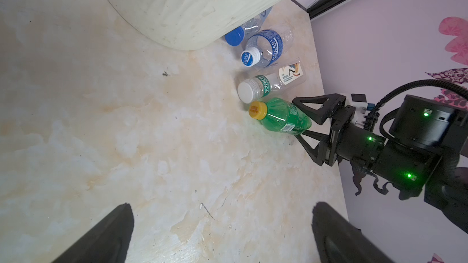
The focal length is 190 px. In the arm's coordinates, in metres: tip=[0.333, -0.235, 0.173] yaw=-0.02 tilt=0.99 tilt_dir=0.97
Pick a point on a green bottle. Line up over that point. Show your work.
Green bottle: pixel (282, 117)
Where the gripper would land: (124, 192)
Offset right in the image ≈ 0.239 m
Offset up in the image ≈ 0.107 m
Image right, in the arm's axes = (cos(yaw), sin(yaw)) = (cos(-0.02), sin(-0.02)) = (1.000, -0.020)
Image up, in the arm's axes = (-sin(yaw), cos(yaw)) = (0.020, 1.000)
Move = offset right × image right + offset up × image up = 0.239 × (1.000, -0.020) + 0.107 × (0.020, 1.000) = (0.241, 0.102) m
Goal = tip + move = (0.333, -0.235) + (0.241, 0.102) = (0.574, -0.133) m
Length of the move = √(0.241² + 0.102²) = 0.262 m
Lined up before the move (within 0.02 m)? 0.262 ≥ 0.02, so no
